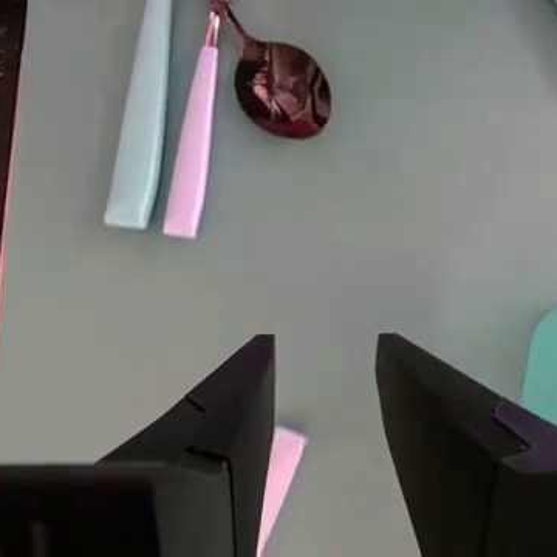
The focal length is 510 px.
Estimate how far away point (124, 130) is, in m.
0.224
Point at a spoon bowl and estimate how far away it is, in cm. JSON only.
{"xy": [280, 88], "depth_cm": 22.3}
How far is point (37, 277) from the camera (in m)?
0.228
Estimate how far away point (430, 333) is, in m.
0.223
